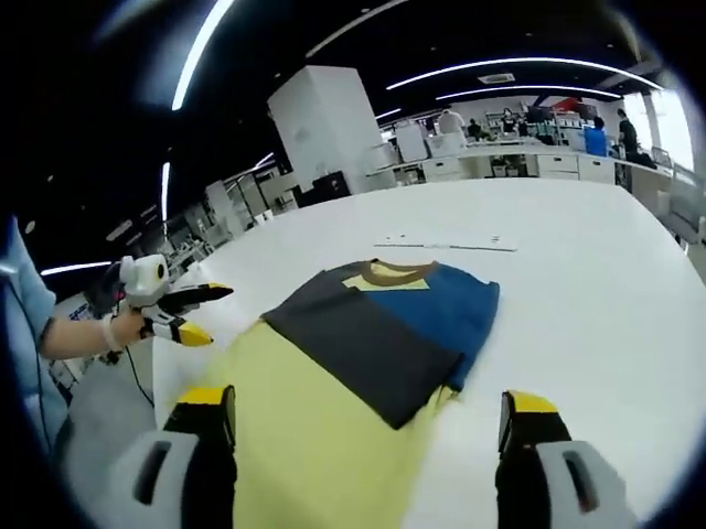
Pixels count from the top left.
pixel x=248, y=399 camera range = 23.1 centimetres
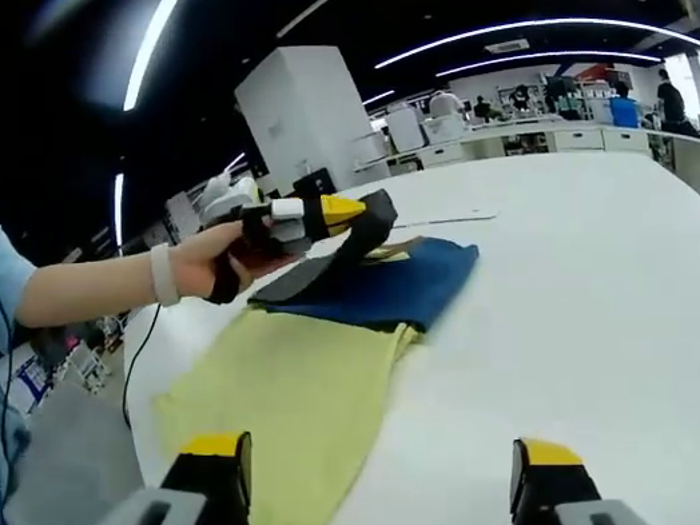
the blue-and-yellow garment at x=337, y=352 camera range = 26.0 centimetres
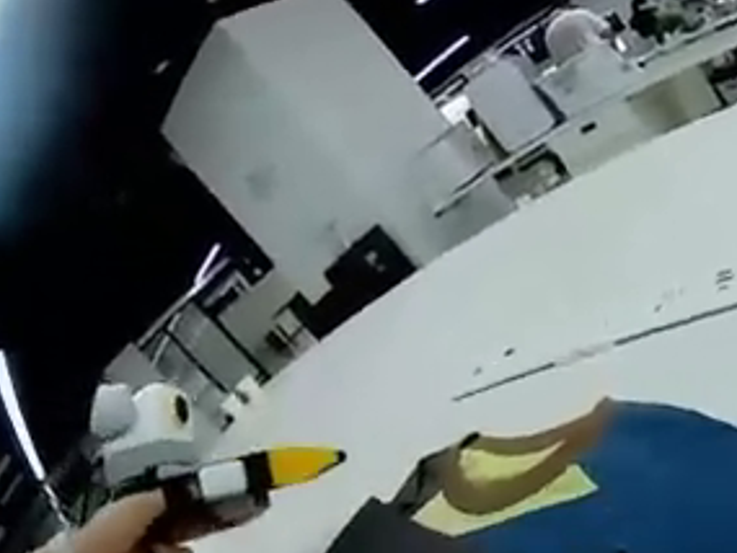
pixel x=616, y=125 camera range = 202.0 centimetres
